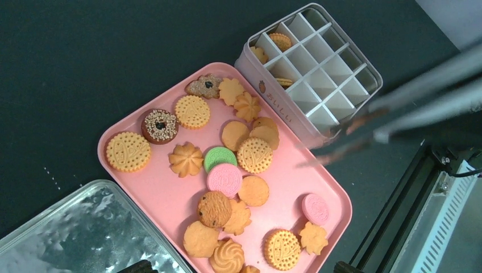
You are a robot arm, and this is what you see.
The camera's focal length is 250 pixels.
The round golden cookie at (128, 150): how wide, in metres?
0.048
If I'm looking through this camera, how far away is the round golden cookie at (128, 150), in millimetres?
284
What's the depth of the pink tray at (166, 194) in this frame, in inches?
11.6
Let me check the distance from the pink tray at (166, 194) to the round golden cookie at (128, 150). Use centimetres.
6.8
